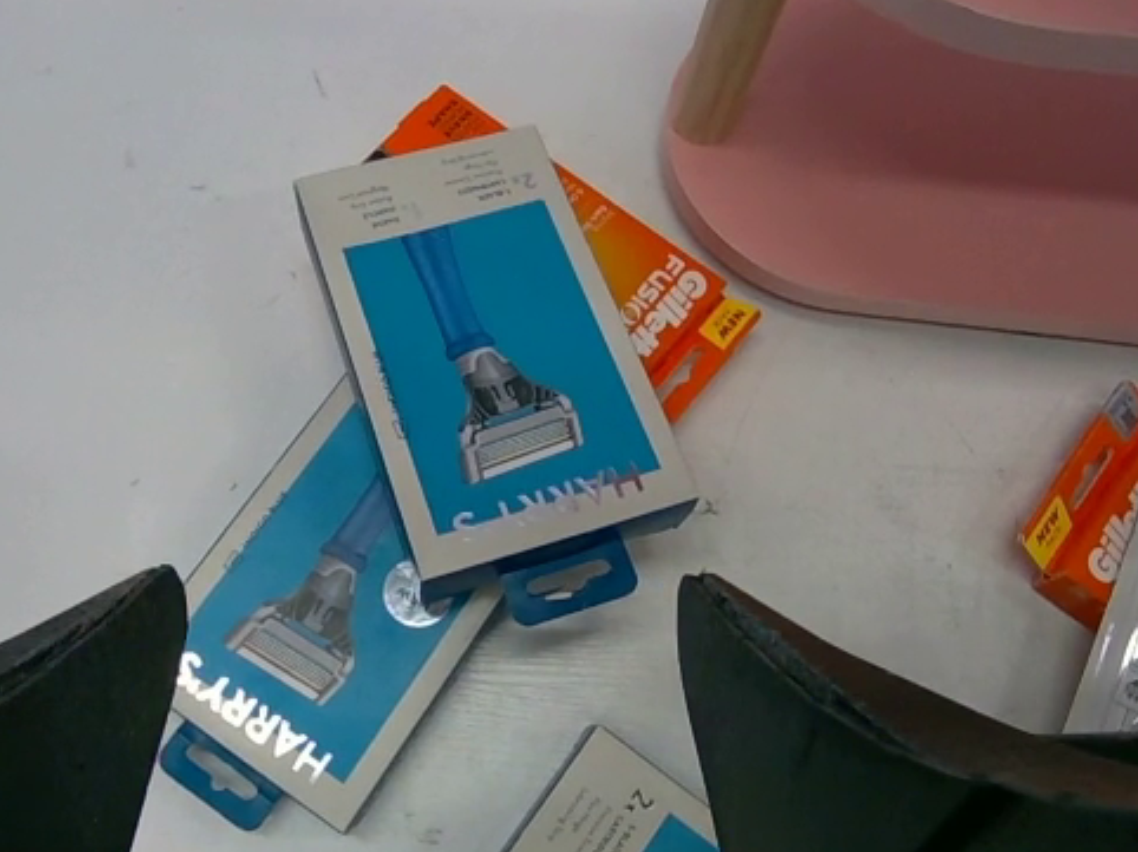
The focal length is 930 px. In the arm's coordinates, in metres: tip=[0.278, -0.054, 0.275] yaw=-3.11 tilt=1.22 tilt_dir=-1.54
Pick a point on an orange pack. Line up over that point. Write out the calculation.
Orange pack: at (1075, 539)
Where the gripper would land: (460, 720)
Gap right in the picture ≈ 0.264 m
Gap up in the picture ≈ 0.076 m
Picture right, in the arm's axes = (cos(yaw), sin(yaw)) = (cos(-3.11), sin(-3.11)) = (-1.000, -0.032)
Picture up, in the arm's axes = (-sin(yaw), cos(yaw)) = (0.032, -1.000)
Move = gap right · picture right + gap up · picture up = 0.264 · (-1.000, -0.032) + 0.076 · (0.032, -1.000) = (-0.262, -0.084) m
New position = tip + move = (0.278, -0.054) + (-0.262, -0.084) = (0.016, -0.138) m
Distance to move = √((-0.262)² + (-0.084)²) = 0.275 m
Lined up before the move (within 0.02 m)? 0.275 ≥ 0.02, so no
